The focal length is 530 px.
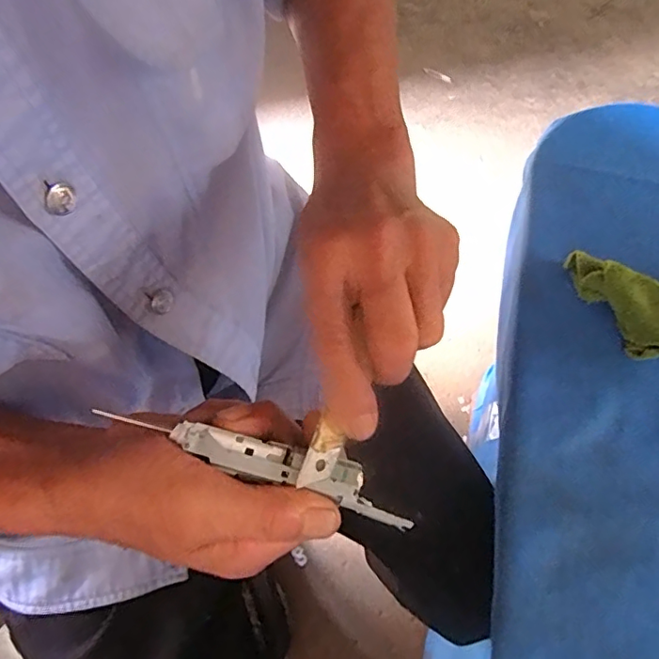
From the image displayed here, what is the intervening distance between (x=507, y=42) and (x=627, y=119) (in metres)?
1.164

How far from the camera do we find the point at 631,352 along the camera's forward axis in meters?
0.339

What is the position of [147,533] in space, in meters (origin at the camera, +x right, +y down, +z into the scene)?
(-0.074, 0.083, 0.230)

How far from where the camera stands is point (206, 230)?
1.108ft

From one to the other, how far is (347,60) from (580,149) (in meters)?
0.224

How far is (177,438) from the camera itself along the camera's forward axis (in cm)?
24.5

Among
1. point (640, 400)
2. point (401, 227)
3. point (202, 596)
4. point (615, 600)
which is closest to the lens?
point (401, 227)

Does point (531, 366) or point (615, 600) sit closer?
point (615, 600)

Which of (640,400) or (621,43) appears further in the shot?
(621,43)

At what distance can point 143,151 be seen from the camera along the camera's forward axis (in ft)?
0.868

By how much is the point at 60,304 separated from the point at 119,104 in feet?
0.320

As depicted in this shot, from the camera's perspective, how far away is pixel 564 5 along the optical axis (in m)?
1.444

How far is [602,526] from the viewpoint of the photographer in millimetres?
305

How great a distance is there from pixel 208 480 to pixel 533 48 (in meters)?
1.534

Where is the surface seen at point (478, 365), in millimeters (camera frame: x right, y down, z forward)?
(298, 70, 1042)

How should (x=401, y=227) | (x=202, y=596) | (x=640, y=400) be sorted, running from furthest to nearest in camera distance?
1. (x=202, y=596)
2. (x=640, y=400)
3. (x=401, y=227)

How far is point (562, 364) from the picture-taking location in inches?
13.45

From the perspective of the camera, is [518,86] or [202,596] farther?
[518,86]

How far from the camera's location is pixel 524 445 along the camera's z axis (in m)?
0.328

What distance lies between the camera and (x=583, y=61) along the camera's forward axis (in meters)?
1.302

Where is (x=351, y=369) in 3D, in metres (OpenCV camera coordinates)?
(0.010, 0.018, 0.237)

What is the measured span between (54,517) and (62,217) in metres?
0.134

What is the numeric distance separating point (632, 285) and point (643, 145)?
16.6 cm
